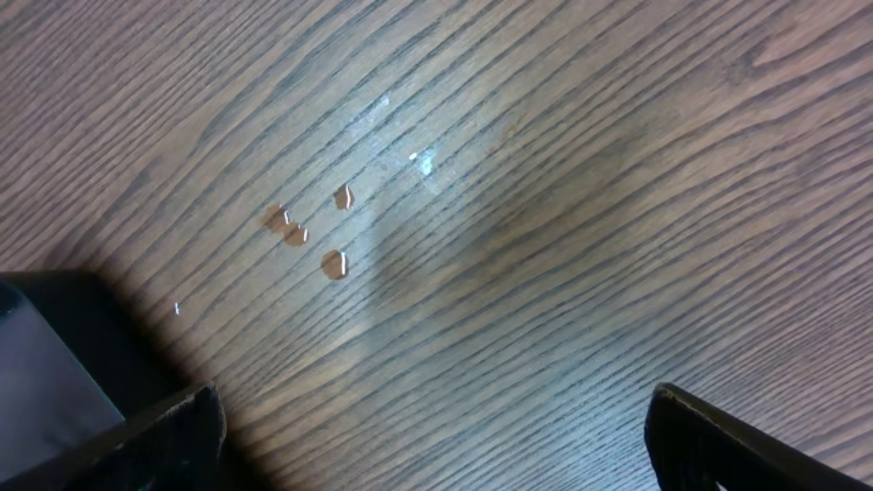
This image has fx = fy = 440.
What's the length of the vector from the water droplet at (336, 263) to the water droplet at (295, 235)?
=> Around 23mm, point to point.
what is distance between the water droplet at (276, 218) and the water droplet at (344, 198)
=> I get 34mm.
